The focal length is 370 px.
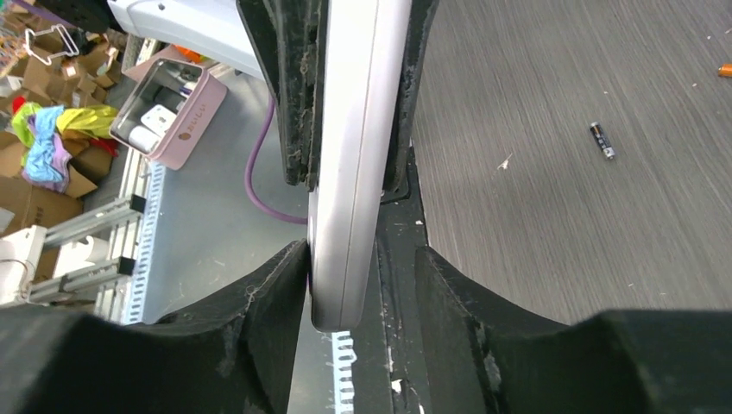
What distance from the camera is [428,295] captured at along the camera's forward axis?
0.364 feet

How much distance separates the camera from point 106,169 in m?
2.285

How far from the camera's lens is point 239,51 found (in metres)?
0.346

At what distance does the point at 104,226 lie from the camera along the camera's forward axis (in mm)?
686

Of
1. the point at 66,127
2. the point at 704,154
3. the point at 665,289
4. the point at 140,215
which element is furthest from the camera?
the point at 66,127

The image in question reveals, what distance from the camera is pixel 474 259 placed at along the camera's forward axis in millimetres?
393

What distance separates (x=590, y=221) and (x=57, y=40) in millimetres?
3741

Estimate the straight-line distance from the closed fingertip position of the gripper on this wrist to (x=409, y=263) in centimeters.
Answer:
28.0

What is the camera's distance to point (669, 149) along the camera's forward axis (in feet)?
1.149

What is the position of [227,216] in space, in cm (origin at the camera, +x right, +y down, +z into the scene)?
(-21.7, 1.2, 57.3)

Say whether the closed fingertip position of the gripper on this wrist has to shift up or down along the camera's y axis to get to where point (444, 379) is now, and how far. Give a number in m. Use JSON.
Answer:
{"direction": "down", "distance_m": 0.024}

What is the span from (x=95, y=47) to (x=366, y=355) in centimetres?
344.8

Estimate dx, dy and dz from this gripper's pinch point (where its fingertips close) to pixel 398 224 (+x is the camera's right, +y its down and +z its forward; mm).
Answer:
(39, 3, 294)

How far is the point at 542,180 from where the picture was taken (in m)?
0.391

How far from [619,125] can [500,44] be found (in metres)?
0.179

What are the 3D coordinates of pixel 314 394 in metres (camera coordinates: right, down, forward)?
(-0.060, 0.208, 0.415)

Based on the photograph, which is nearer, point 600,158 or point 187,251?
point 600,158

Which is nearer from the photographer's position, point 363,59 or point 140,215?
point 363,59

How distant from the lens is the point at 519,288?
0.365m

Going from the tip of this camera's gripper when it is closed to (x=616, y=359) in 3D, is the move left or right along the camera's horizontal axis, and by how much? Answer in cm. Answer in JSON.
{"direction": "right", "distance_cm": 2.6}

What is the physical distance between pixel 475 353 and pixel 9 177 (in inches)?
115.67

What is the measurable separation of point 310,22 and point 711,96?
0.434 metres

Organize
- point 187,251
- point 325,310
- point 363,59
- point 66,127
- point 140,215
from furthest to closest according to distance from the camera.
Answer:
1. point 66,127
2. point 140,215
3. point 187,251
4. point 325,310
5. point 363,59

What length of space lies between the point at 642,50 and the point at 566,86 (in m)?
0.079

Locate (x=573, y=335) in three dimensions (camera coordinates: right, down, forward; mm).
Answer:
(23, 14, 41)

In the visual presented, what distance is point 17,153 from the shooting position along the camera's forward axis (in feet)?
7.595

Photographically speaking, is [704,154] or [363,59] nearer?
[363,59]
